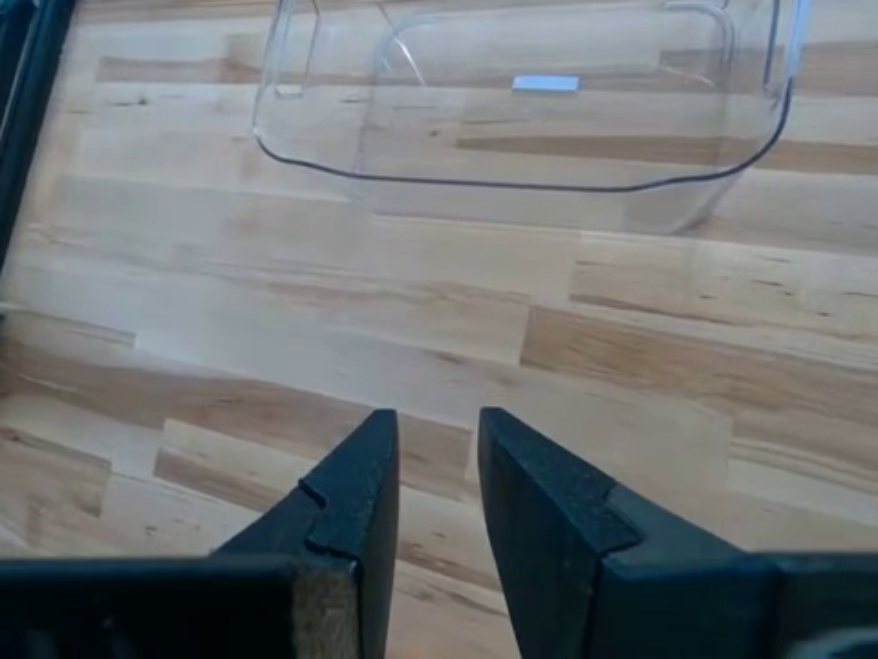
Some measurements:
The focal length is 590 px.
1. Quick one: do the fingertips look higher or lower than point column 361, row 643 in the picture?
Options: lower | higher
higher
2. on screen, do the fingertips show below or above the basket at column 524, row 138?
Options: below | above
below
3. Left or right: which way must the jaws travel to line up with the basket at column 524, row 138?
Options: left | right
right
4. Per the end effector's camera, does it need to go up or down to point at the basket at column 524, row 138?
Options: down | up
up
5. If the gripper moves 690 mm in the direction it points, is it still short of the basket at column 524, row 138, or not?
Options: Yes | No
No
